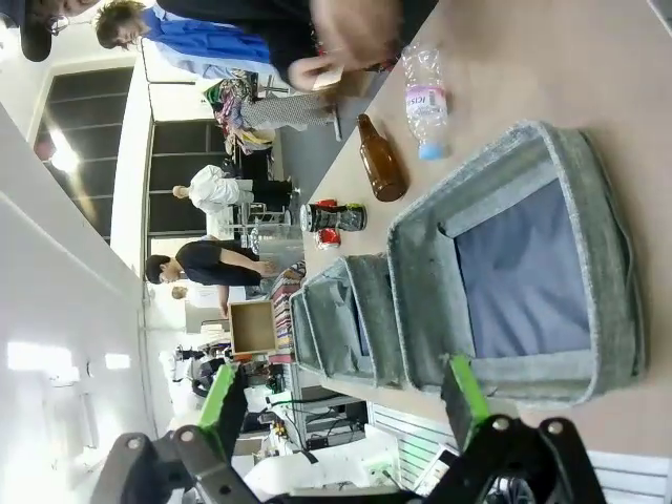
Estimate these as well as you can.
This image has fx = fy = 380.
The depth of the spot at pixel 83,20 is 3.29 m.
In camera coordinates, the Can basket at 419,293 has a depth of 0.49 m.
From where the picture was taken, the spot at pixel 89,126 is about 4.35 m away.
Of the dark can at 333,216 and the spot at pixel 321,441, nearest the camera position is the dark can at 333,216.
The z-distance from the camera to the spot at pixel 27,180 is 2.00 m.
